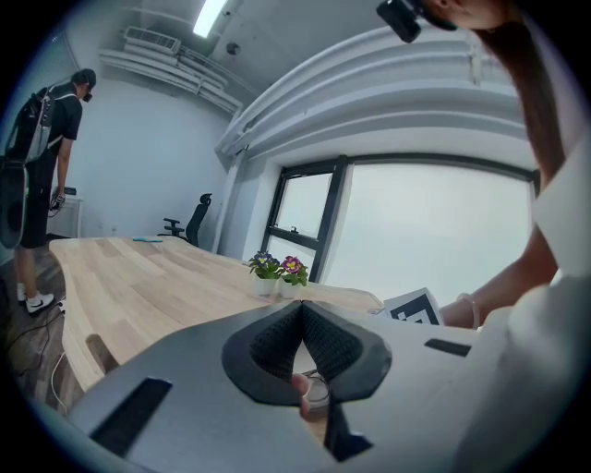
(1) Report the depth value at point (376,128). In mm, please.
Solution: 748 millimetres
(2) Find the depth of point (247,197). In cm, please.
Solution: 184 centimetres
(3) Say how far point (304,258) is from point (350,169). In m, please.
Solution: 0.99 metres
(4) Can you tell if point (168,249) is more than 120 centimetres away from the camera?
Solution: No
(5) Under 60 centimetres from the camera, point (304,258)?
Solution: No
